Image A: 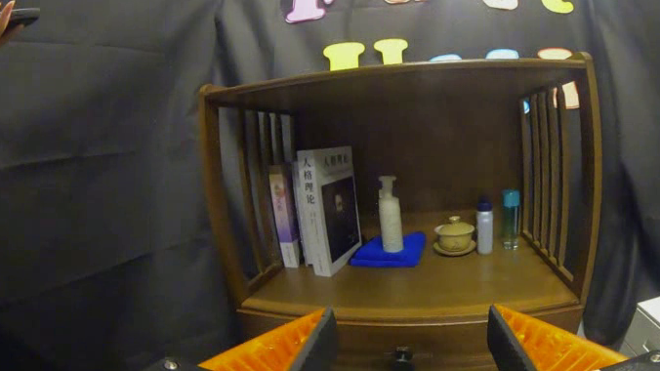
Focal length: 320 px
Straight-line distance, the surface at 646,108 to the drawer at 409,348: 1.230 m.
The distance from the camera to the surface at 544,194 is 0.480 m.
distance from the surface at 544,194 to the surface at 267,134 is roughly 0.555 m
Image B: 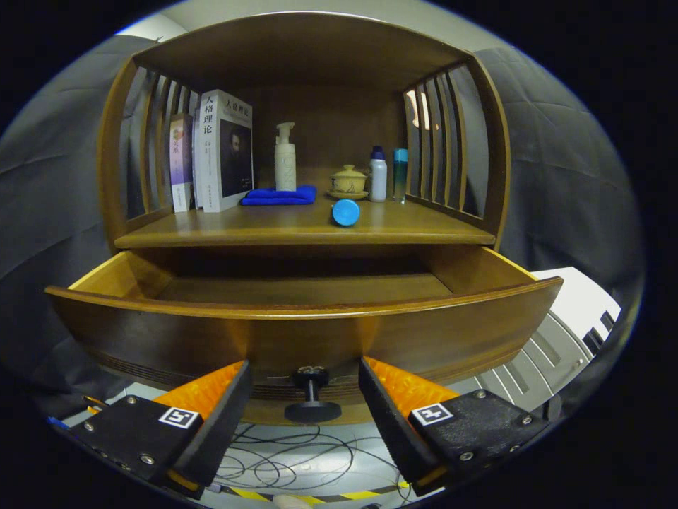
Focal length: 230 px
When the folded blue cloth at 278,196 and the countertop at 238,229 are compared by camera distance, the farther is the folded blue cloth.
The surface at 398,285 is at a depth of 0.357 m.
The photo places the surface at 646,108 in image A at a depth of 0.699 m.
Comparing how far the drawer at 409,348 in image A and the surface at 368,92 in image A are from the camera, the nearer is the drawer at 409,348 in image A.
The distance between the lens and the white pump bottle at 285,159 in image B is 0.422 m.
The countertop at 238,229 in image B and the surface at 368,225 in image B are 0.149 m apart.
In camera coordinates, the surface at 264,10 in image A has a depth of 1.310 m.
